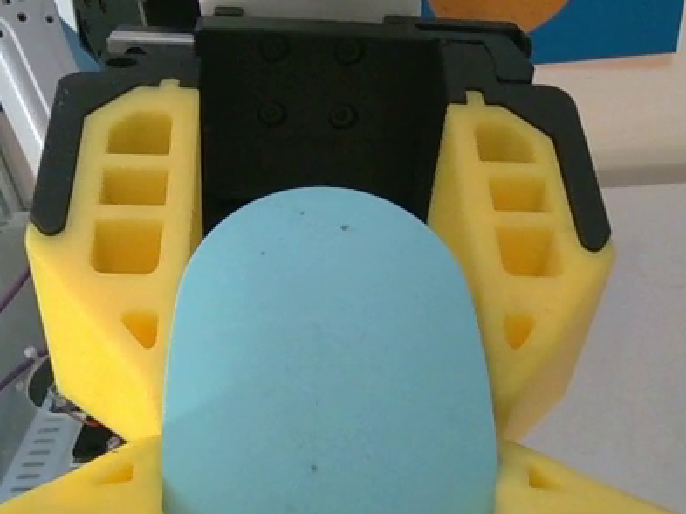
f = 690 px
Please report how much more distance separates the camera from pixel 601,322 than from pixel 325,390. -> The distance from the camera to pixel 601,322 minus the distance to pixel 325,390 comes out to 51.3 cm.
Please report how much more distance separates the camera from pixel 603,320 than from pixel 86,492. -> The distance from the camera to pixel 603,320 minus the distance to pixel 86,492 comes out to 51.7 cm.
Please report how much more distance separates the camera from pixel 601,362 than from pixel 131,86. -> The distance from the camera to pixel 601,362 minus the distance to pixel 131,86 comes out to 42.8 cm.
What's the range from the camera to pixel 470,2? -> Seen from the camera, pixel 470,2 lies at a depth of 71.1 cm.
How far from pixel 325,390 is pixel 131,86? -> The Euclidean distance from pixel 131,86 to pixel 325,390 measures 7.5 cm.
